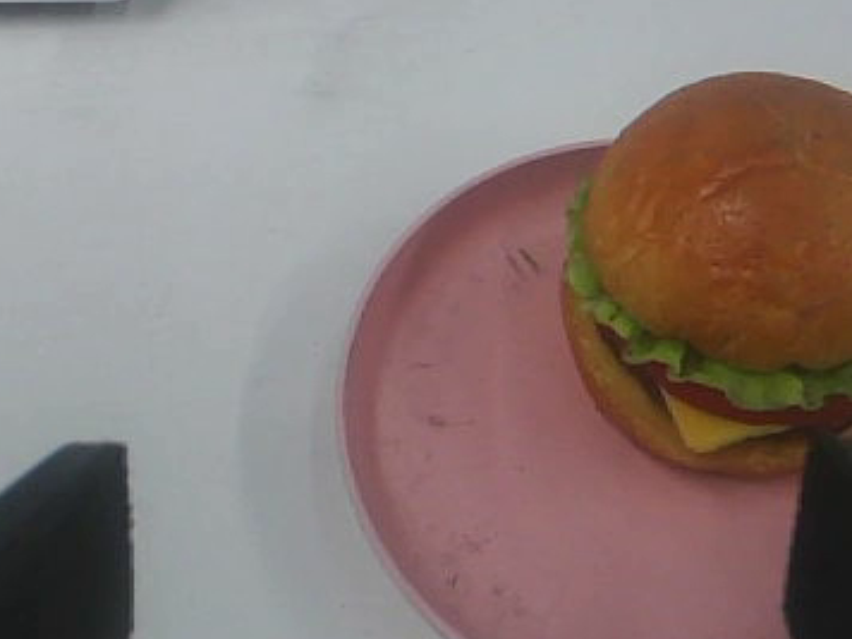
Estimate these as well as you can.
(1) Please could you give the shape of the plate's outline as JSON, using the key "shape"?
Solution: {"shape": "round"}
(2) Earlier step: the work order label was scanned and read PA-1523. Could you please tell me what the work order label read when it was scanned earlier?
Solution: PA-1523
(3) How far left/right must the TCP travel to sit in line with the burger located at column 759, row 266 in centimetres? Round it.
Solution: About 9cm right.
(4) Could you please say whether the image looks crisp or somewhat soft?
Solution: Somewhat soft and grainy
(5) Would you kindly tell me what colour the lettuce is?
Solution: The lettuce is green.
